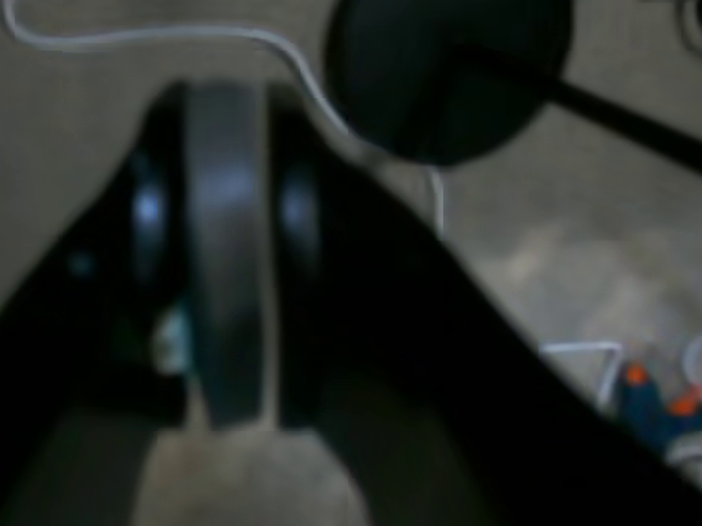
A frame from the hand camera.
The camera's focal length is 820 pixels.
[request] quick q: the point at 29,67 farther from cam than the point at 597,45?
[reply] no
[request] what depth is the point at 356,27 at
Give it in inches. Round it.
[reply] about 16 inches
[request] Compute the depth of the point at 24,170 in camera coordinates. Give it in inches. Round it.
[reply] about 15 inches
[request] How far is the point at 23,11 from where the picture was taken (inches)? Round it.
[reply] about 13 inches
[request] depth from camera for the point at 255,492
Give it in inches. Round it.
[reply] about 20 inches
